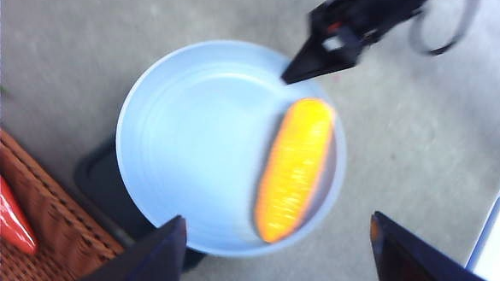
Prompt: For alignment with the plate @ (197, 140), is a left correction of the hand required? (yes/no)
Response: Yes.

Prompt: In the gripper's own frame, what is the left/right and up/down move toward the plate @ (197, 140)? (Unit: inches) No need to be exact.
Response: Left by 3 inches; down by 3 inches.

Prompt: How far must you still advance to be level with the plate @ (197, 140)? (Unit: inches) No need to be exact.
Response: 10 inches.

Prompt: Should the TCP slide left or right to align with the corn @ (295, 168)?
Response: Right.

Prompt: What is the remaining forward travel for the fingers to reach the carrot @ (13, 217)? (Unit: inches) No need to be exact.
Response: 7 inches.

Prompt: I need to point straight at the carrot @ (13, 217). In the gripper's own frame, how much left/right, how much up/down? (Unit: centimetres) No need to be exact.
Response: Left by 24 centimetres; down by 12 centimetres.

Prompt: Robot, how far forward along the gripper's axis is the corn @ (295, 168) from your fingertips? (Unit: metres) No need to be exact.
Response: 0.23 metres.

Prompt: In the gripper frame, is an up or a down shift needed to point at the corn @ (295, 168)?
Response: Down.

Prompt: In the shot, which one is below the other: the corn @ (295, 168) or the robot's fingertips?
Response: The robot's fingertips.

